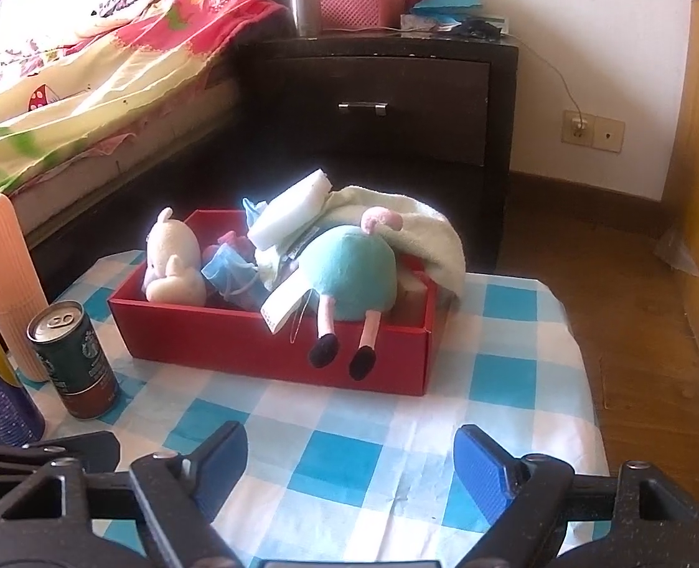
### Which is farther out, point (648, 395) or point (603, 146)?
Point (603, 146)

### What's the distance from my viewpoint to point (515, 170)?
46.2 in

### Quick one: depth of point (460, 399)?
13.8 in

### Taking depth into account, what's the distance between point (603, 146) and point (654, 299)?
17.0 in

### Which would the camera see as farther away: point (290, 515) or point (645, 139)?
Point (645, 139)

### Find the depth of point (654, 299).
34.3 in

